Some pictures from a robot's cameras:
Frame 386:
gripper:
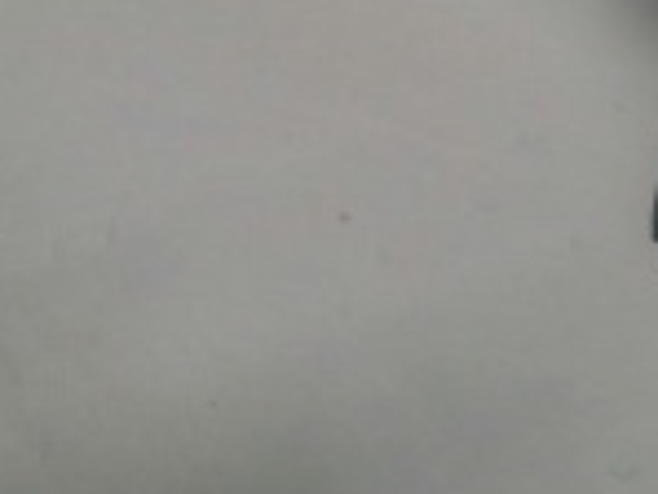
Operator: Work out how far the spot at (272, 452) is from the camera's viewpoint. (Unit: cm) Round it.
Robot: That's 14 cm.
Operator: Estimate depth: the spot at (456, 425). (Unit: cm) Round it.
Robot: I'd say 15 cm.
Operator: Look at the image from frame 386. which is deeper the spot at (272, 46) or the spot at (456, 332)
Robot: The spot at (272, 46) is further.
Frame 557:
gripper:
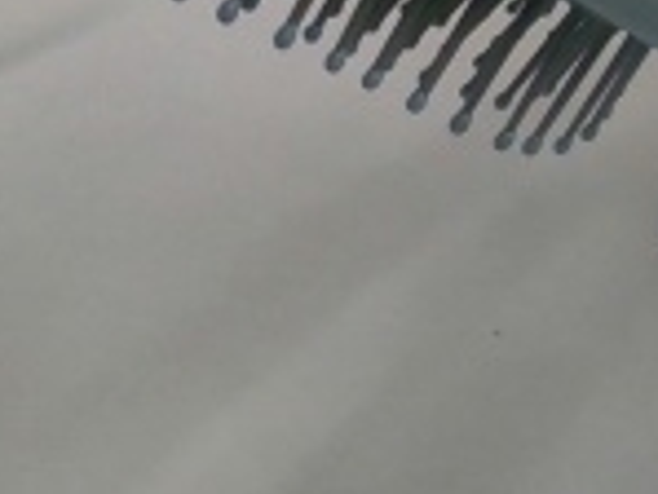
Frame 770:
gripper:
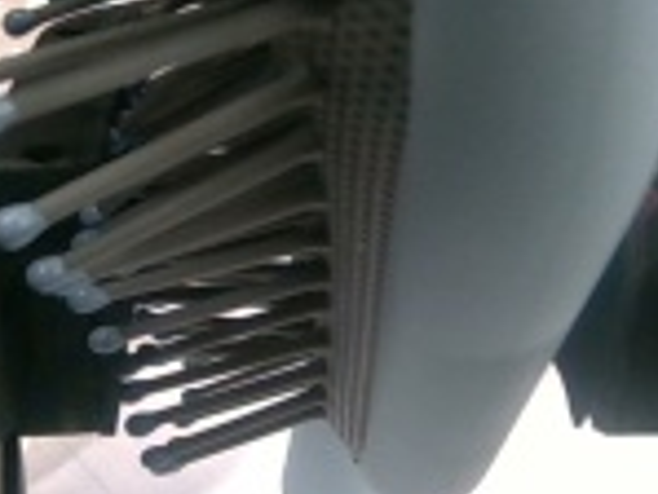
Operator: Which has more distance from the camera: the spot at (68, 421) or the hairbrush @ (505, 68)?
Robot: The spot at (68, 421), I'd say.
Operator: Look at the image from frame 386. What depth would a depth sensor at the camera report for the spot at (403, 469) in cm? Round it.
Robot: The depth is 15 cm.
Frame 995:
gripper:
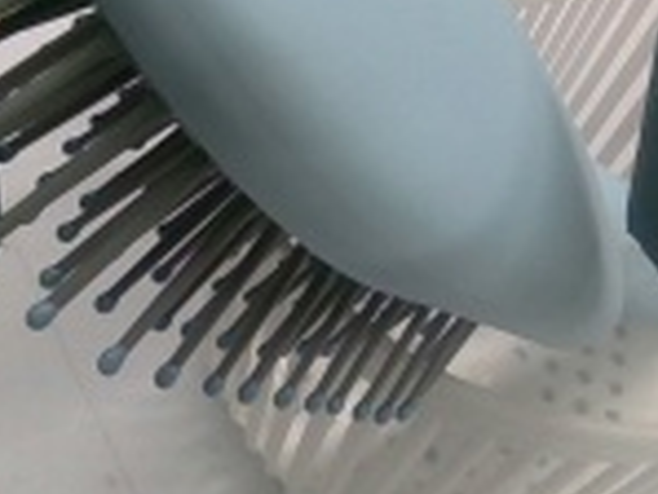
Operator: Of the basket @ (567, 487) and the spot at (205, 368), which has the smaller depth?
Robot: The basket @ (567, 487), it seems.
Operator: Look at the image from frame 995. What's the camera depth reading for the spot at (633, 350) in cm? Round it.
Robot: Looks like 25 cm.
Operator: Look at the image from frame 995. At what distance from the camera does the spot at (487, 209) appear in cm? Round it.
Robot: I'd say 9 cm.
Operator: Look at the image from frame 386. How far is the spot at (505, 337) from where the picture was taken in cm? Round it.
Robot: Its depth is about 17 cm.
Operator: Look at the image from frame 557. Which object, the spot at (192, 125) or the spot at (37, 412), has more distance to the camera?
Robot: The spot at (192, 125) is the more distant one.
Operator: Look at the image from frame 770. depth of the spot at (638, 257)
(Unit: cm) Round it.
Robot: Around 9 cm.
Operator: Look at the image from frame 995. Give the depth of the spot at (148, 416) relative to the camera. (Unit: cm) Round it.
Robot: Depth: 22 cm.
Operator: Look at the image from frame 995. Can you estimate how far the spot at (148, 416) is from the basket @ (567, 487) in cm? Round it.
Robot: Close to 10 cm.
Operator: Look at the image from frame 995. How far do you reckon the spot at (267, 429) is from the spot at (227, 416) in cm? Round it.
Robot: roughly 3 cm
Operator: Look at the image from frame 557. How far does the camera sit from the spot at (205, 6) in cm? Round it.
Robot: Estimated at 28 cm.
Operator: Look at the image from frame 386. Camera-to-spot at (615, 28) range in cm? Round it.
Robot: Depth: 23 cm.
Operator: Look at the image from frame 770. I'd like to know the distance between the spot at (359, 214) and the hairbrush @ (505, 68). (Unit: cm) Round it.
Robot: The distance is about 2 cm.
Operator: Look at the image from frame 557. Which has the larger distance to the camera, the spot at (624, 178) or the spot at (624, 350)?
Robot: I'd go with the spot at (624, 178).
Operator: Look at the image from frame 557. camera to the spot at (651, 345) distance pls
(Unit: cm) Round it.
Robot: Roughly 24 cm from the viewpoint.
